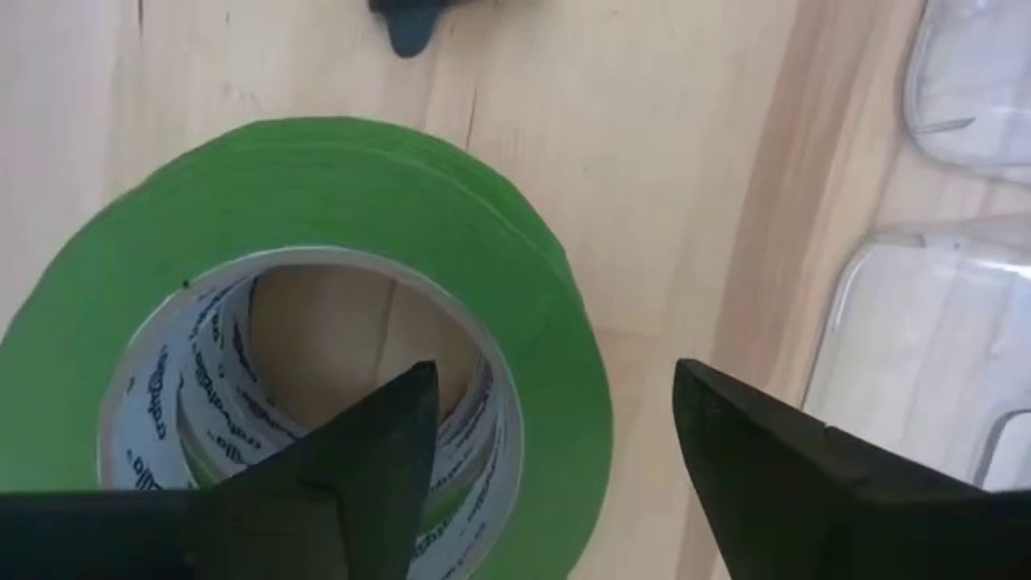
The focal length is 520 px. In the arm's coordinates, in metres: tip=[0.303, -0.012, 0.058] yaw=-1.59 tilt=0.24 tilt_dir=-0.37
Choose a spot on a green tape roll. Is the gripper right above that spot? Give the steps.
Green tape roll: at (345, 184)
Spot straight below the gripper: (562, 383)
Offset right in the picture ≈ -0.042 m
Offset up in the picture ≈ 0.040 m
Picture right, in the arm's axes = (cos(yaw), sin(yaw)) = (cos(-1.59), sin(-1.59)) = (-0.019, -1.000)
Picture up, in the arm's axes = (-sin(yaw), cos(yaw)) = (1.000, -0.019)
Move = offset right × picture right + offset up × picture up = -0.042 × (-0.019, -1.000) + 0.040 × (1.000, -0.019) = (0.041, 0.041) m
New position = tip + move = (0.303, -0.012) + (0.041, 0.041) = (0.344, 0.029) m
Length of the move = √(0.041² + 0.041²) = 0.058 m
Lined up (within 0.02 m)? 0.058 ≥ 0.02, so no
